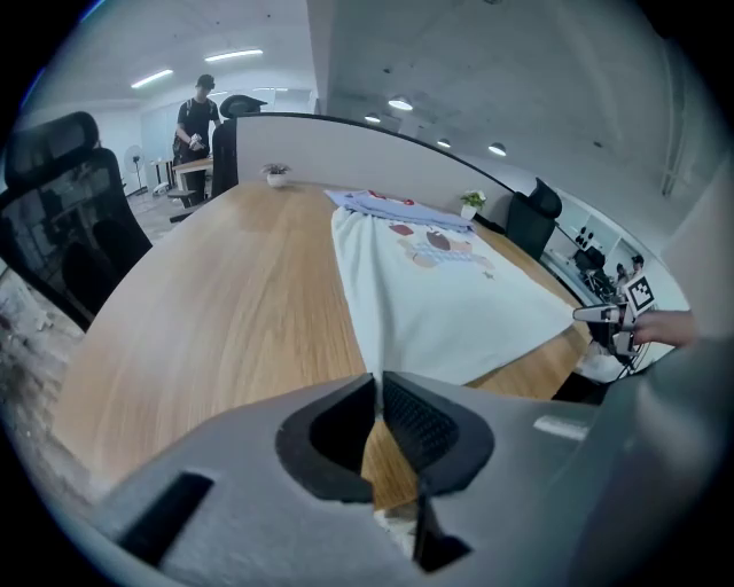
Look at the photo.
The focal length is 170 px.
measured depth of the spot at [225, 397]: 8.7 cm.
measured depth of the spot at [254, 315]: 14.1 cm.
measured depth of the spot at [241, 193]: 38.3 cm.
measured depth of the spot at [390, 291]: 19.7 cm.
